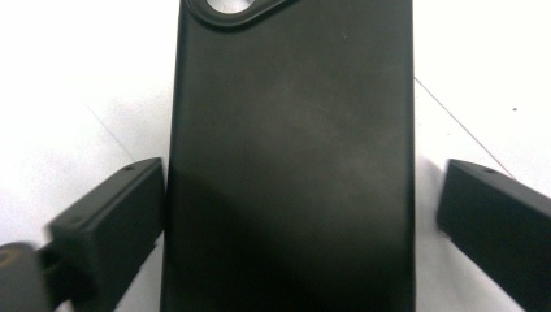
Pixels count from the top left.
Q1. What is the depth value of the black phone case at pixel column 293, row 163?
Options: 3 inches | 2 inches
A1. 3 inches

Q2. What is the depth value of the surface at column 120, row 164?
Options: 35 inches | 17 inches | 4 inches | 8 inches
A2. 4 inches

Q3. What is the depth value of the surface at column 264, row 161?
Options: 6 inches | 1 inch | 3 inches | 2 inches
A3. 3 inches

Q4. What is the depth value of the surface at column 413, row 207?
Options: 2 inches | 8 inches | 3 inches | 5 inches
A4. 3 inches

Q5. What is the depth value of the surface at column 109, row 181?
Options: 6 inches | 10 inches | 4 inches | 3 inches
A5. 3 inches

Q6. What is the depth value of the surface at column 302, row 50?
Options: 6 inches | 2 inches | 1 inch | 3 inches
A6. 3 inches

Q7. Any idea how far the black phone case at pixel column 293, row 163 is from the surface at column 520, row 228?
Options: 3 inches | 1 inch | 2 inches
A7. 2 inches

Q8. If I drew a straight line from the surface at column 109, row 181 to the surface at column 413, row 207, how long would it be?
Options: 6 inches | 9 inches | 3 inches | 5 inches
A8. 3 inches

